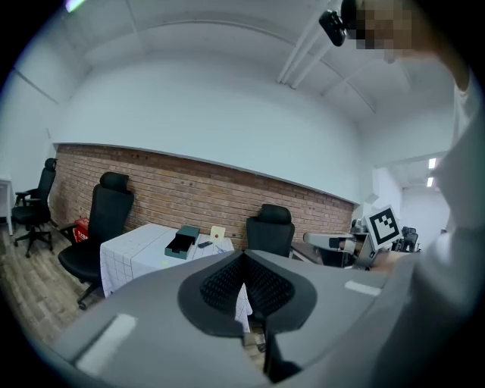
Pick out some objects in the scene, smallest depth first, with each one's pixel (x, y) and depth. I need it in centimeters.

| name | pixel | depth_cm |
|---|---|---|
| dark green box | [187, 236] | 74.6 |
| beige card | [217, 236] | 91.9 |
| black office chair | [273, 231] | 103.7 |

